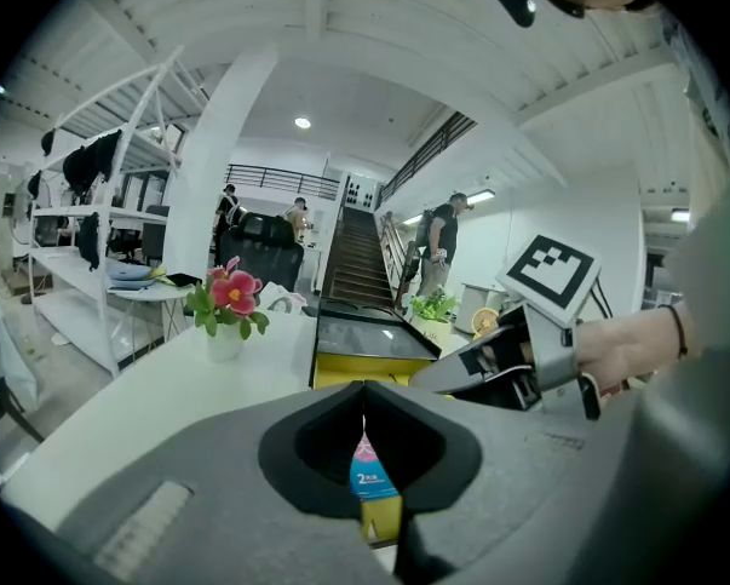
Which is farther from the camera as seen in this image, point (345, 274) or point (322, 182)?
point (322, 182)

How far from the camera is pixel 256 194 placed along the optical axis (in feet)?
18.43

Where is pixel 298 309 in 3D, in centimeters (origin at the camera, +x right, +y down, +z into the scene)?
(-40.1, 10.2, 106.6)

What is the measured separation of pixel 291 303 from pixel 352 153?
7.29m

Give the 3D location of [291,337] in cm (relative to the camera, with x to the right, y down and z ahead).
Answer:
(-16.1, 9.8, 37.8)

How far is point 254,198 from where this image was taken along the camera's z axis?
562.7 centimetres

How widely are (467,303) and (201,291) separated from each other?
10.011 ft

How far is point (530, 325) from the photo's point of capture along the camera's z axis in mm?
93

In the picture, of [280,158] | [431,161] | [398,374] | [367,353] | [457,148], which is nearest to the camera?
[367,353]

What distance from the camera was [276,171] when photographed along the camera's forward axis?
5.64 metres

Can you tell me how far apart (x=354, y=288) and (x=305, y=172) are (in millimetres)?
5572

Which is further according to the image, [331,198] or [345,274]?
[331,198]

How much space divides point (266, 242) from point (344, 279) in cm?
248.2

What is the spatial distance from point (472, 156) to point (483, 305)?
2155 mm

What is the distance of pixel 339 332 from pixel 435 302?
0.988 ft

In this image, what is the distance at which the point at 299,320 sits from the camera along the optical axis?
474 mm

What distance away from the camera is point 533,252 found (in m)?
0.11

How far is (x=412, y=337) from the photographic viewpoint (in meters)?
0.36

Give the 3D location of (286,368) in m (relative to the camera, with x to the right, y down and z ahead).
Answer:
(-0.130, 0.126, 0.277)

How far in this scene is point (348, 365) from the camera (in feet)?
0.88

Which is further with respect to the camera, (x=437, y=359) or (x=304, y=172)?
(x=304, y=172)

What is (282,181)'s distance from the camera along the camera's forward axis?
581.4 centimetres

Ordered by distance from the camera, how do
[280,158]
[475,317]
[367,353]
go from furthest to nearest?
1. [280,158]
2. [475,317]
3. [367,353]
